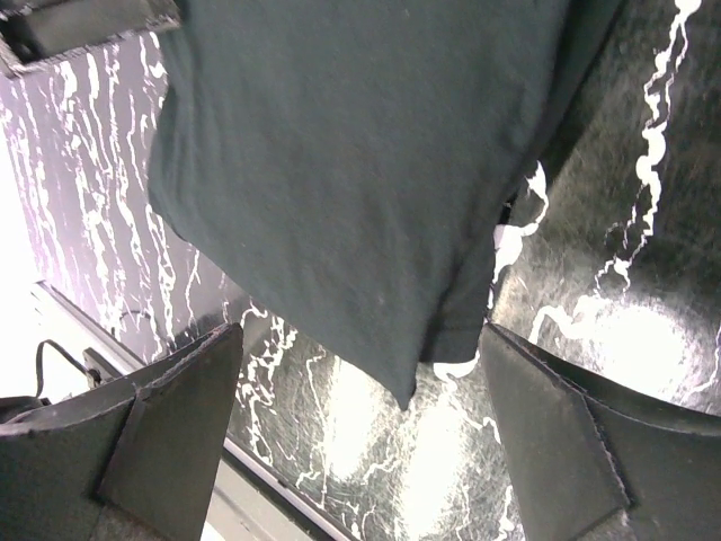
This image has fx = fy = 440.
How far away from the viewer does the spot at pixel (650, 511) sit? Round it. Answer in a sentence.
I'd estimate 6 cm.
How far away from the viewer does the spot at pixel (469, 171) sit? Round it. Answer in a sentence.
I'd estimate 17 cm.
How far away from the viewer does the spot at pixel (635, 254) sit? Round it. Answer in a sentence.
I'd estimate 16 cm.
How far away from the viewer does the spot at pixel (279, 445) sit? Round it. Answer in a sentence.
I'd estimate 36 cm.
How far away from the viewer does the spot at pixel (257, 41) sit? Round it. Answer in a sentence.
I'd estimate 22 cm.
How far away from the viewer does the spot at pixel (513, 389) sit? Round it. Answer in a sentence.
I'd estimate 12 cm.
